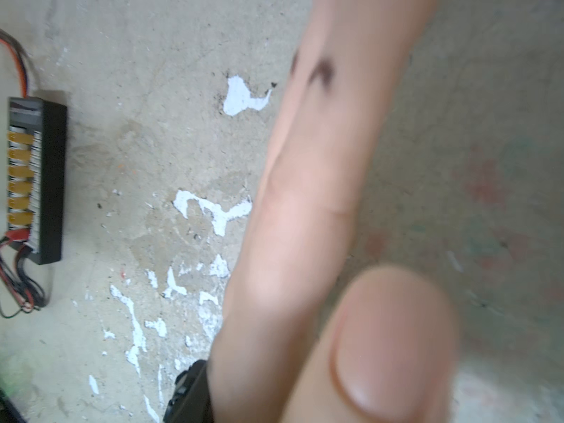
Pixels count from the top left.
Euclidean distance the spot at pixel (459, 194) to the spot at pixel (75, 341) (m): 0.326
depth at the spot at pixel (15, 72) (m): 0.233
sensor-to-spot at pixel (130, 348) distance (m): 0.189
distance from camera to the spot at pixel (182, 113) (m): 0.154
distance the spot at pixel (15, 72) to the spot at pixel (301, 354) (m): 0.377
